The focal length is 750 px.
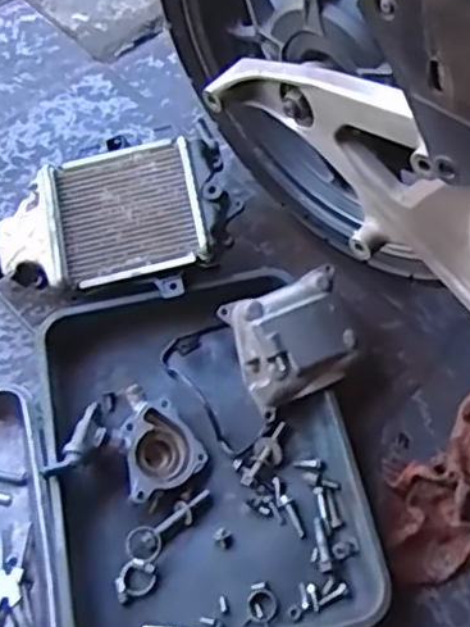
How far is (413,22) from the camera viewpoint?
426 millimetres

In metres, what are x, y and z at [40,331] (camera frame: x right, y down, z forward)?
(-0.200, 0.018, 0.788)

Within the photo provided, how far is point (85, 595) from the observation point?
2.249ft

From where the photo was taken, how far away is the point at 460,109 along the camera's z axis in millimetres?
438

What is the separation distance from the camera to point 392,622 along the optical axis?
0.685 metres

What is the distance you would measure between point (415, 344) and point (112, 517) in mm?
352

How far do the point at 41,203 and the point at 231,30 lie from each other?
26.6 centimetres

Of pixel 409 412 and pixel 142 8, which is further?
pixel 142 8

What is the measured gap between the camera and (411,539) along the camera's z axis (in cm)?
70.3

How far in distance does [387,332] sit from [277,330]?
0.154m

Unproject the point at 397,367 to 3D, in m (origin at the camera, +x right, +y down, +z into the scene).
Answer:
(0.171, 0.056, 0.784)

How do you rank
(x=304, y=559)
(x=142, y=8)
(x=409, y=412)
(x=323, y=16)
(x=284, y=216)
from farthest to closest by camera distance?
(x=142, y=8) → (x=284, y=216) → (x=409, y=412) → (x=304, y=559) → (x=323, y=16)

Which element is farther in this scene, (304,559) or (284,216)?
(284,216)

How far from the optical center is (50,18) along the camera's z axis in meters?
1.035

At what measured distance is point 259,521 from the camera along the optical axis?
0.717 meters

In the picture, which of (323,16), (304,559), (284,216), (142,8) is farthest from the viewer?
(142,8)

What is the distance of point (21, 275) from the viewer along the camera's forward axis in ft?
2.591

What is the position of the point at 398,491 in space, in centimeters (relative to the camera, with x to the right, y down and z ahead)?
(15.7, 17.0, 72.0)

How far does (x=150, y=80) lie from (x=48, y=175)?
0.251 m

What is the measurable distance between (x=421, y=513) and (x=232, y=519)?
0.177 m

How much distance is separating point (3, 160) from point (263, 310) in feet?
1.343

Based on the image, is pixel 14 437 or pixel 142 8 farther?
pixel 142 8

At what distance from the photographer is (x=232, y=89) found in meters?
0.667
